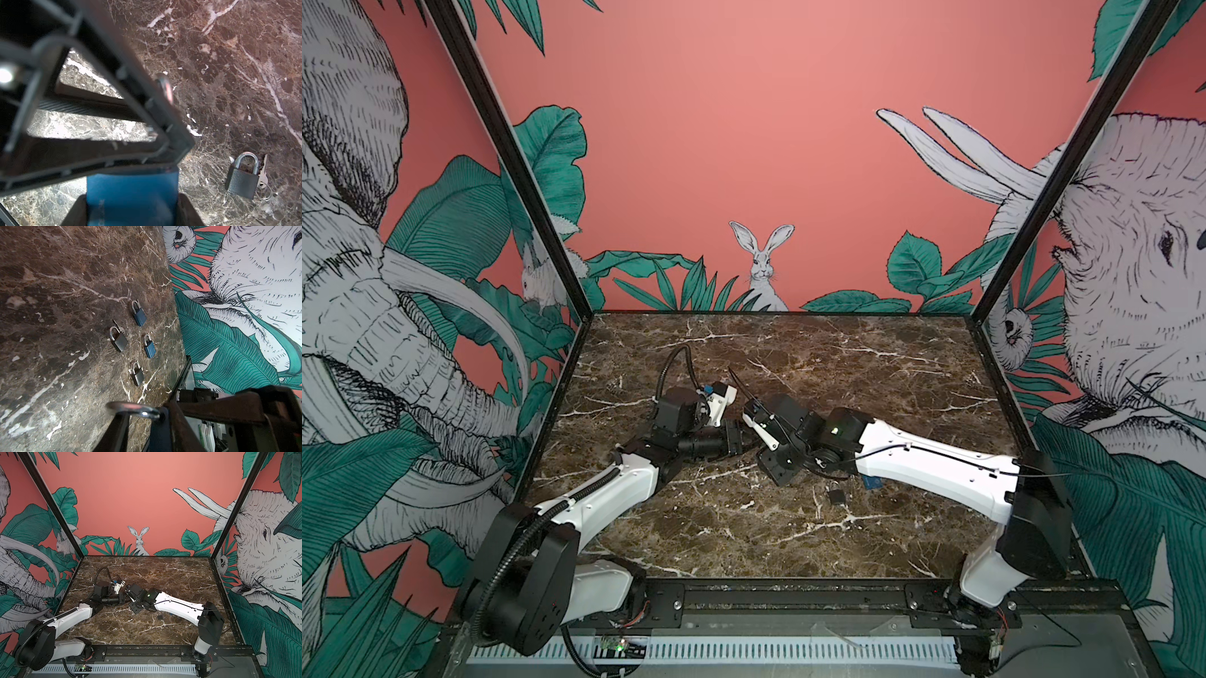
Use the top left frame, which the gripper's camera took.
the blue padlock at (130,215) fingertip range	1.6 centimetres
